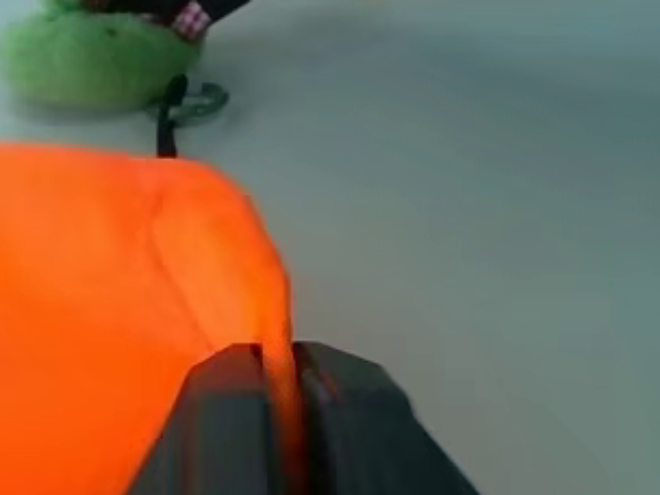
depth at the point at (127, 48):
9 inches.
the point at (202, 450) or the point at (309, 94) farther away:
The point at (309, 94).
range the point at (163, 289) to the point at (202, 450):
2 inches.
the point at (163, 289) depth estimate:
5 inches.
Euclidean distance the point at (272, 487) to the point at (127, 48):
7 inches.
depth at the point at (268, 378):
3 inches.
